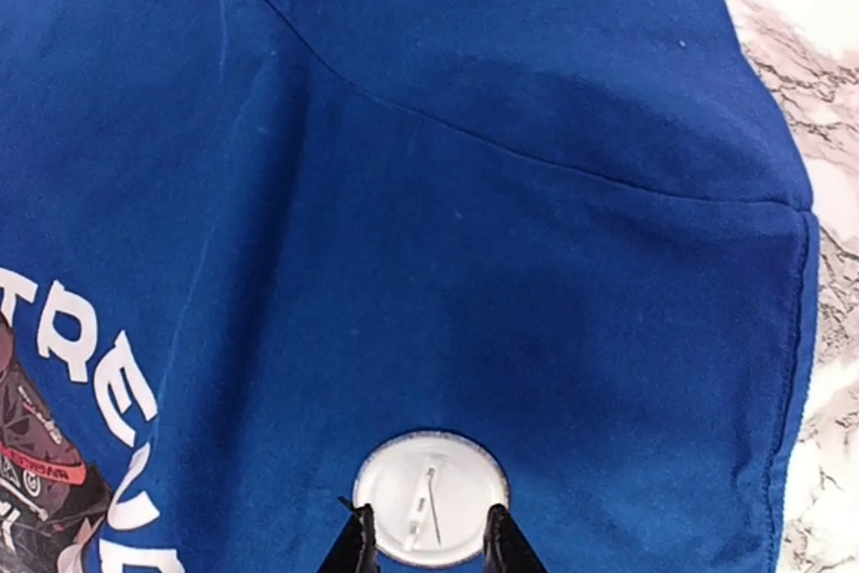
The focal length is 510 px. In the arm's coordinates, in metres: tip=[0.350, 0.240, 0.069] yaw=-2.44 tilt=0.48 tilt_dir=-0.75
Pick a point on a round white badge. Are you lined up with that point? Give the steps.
Round white badge: at (431, 484)
Where the gripper would land: (436, 468)
Offset right in the picture: about -0.001 m
Offset up in the picture: about -0.004 m
Picture right, in the arm's axes = (cos(yaw), sin(yaw)) = (cos(-2.44), sin(-2.44)) = (-0.764, -0.645)
Picture up, in the arm's axes = (-sin(yaw), cos(yaw)) = (0.645, -0.764)
Move = offset right * picture right + offset up * picture up = -0.001 * (-0.764, -0.645) + (-0.004) * (0.645, -0.764) = (-0.002, 0.004) m
New position = tip + move = (0.350, 0.240) + (-0.002, 0.004) = (0.348, 0.244) m
Length of the move = sqrt((-0.002)^2 + 0.004^2) = 0.004 m
Lined up (within 0.02 m)? 0.004 < 0.02, so yes
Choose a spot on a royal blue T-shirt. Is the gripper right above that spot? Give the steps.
Royal blue T-shirt: at (326, 187)
Where the gripper would land: (436, 468)
Offset right in the picture: about -0.027 m
Offset up in the picture: about 0.076 m
Picture right, in the arm's axes = (cos(yaw), sin(yaw)) = (cos(-2.44), sin(-2.44)) = (-0.764, -0.645)
Picture up, in the arm's axes = (-sin(yaw), cos(yaw)) = (0.645, -0.764)
Move = offset right * picture right + offset up * picture up = -0.027 * (-0.764, -0.645) + 0.076 * (0.645, -0.764) = (0.070, -0.041) m
New position = tip + move = (0.350, 0.240) + (0.070, -0.041) = (0.420, 0.199) m
Length of the move = sqrt(0.070^2 + (-0.041)^2) = 0.081 m
Lined up (within 0.02 m)? 0.081 >= 0.02, so no
